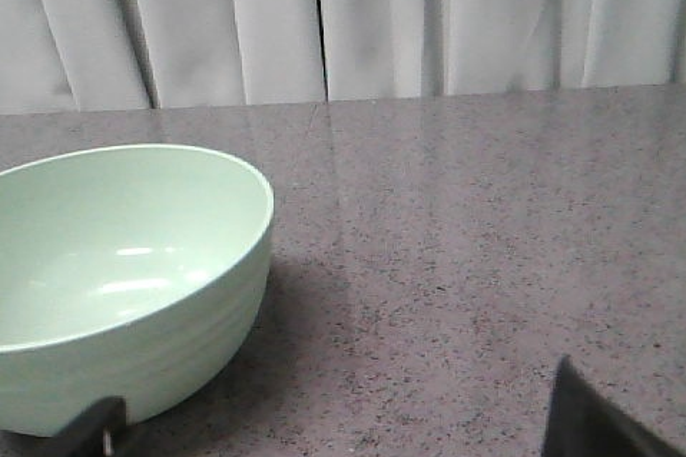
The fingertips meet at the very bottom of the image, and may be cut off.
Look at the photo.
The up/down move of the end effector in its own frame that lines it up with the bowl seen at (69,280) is 4.0 in down.
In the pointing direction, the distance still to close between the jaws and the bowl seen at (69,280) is 12.1 in.
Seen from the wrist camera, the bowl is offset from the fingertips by 6.5 in to the left.
